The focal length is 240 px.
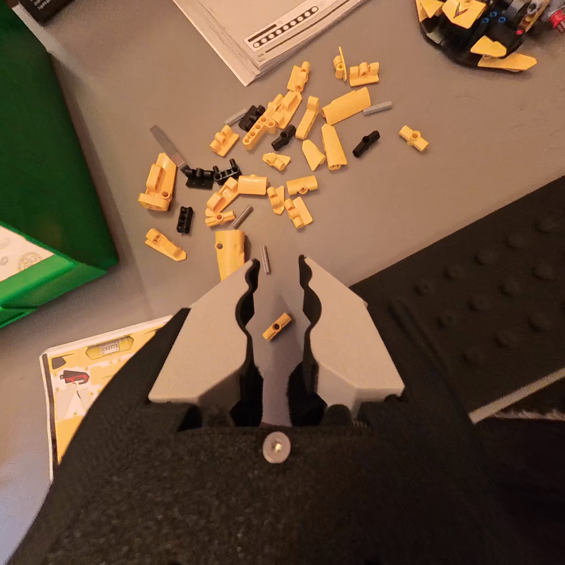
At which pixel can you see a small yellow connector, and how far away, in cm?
(276, 326), 18.2 cm

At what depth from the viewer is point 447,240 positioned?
0.164 m

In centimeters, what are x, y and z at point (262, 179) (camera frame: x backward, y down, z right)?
(-19.6, -8.5, -1.6)

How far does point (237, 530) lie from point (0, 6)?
1.304ft

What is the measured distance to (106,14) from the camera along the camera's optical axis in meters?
0.253

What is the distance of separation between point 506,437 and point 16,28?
0.551 meters

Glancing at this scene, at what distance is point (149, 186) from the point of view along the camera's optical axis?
0.206 meters

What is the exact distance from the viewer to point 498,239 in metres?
0.156

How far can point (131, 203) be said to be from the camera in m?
0.215

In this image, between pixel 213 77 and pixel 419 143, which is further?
pixel 213 77

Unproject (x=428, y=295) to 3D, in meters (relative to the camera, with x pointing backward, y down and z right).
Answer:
(-0.154, 0.008, 0.095)

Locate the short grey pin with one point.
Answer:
(266, 259)

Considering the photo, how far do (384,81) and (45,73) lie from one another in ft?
1.033

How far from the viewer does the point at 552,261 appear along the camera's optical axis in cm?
14.7

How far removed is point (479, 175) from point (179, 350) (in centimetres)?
23.9

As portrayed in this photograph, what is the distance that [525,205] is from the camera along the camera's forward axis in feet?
0.533

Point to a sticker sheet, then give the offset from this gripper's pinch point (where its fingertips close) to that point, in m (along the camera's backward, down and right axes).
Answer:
(76, 367), offset (-0.043, 0.084, -0.170)

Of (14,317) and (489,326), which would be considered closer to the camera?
(489,326)

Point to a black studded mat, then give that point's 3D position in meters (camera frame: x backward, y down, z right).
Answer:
[489, 290], at (-0.148, 0.005, 0.129)

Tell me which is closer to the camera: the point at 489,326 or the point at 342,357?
the point at 342,357

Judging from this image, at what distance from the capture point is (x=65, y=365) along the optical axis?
0.197m

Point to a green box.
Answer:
(46, 153)
